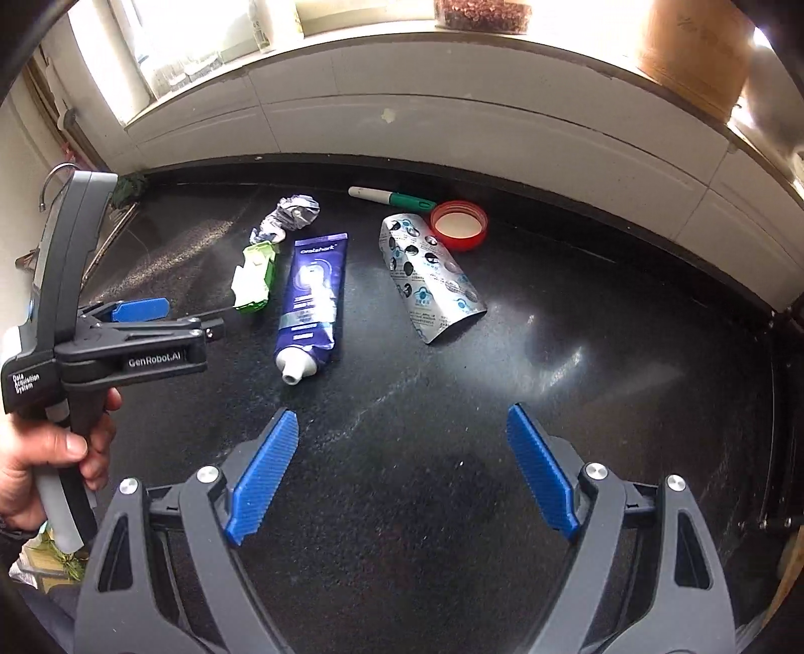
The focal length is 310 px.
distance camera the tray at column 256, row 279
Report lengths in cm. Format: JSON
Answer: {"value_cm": 24.5}
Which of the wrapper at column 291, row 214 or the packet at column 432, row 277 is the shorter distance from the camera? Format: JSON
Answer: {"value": "packet"}
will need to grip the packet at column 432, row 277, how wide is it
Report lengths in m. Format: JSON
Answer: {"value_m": 0.052}
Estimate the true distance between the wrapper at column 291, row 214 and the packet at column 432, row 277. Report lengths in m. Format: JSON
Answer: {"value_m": 0.151}
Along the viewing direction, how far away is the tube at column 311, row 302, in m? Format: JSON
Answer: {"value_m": 0.239}
